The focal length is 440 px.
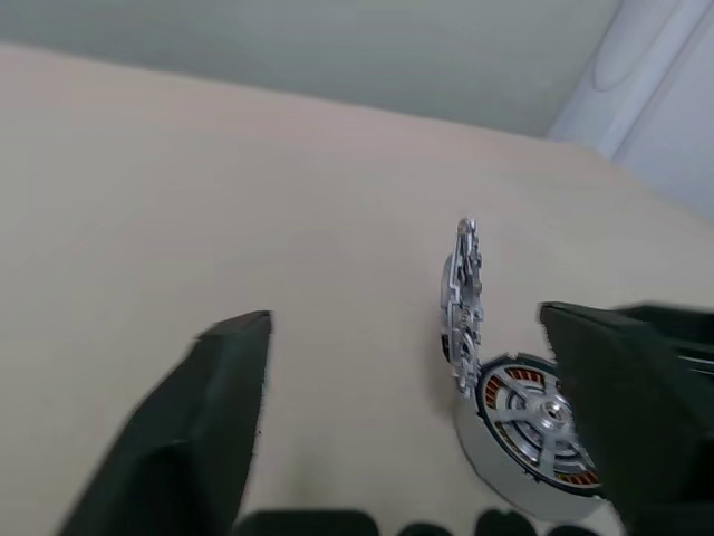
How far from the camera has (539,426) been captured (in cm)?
22.4

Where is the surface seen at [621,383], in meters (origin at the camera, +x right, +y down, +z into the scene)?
(0.044, 0.019, 0.074)

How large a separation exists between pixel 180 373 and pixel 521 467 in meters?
0.188

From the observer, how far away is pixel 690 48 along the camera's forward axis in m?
0.864

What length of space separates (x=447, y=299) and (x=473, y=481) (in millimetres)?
95

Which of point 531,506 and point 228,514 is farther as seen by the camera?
point 531,506

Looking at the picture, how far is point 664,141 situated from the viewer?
3.001 ft

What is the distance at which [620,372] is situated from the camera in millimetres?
75

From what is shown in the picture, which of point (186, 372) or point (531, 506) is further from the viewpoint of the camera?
point (531, 506)

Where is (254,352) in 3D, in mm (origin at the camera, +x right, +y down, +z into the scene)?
(-21, 16, 89)

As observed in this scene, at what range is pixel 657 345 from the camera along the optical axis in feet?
0.239

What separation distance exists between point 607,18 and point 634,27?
0.188 feet

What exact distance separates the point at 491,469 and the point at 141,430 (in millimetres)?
201

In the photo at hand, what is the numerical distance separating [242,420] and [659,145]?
3.616ft

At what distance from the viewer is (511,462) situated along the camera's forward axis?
0.210 metres

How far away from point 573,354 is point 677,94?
3.486 ft

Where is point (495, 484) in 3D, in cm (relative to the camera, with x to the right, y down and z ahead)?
(6.8, 10.6, 22.1)

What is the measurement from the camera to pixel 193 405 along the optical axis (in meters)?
0.064

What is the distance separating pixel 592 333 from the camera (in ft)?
0.277

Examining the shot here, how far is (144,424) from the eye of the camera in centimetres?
6.2

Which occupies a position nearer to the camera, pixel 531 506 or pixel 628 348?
pixel 628 348
